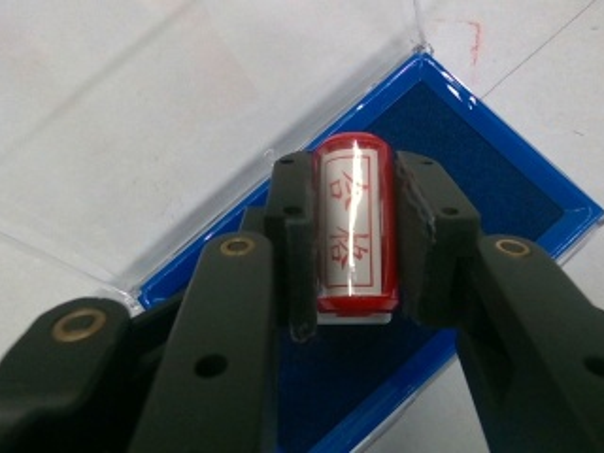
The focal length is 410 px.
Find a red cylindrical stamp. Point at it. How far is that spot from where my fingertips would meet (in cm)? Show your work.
Where the fingertips would meet: pixel (342, 208), depth ~ 10.8 cm
Red cylindrical stamp: pixel (353, 159), depth ~ 10.7 cm
Ahead = object depth - fingertip depth = 10.7 - 10.8 = -0.1 cm
Right of the fingertips ~ 0.3 cm
Down from the fingertips ~ -1.3 cm
Distance = sqrt(ahead**2 + right**2 + down**2) = sqrt((-0.1)**2 + 0.3**2 + (-1.3)**2) = 1.3 cm
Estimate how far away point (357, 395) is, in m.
0.125
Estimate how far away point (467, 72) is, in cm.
16.1
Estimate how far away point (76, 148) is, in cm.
17.0
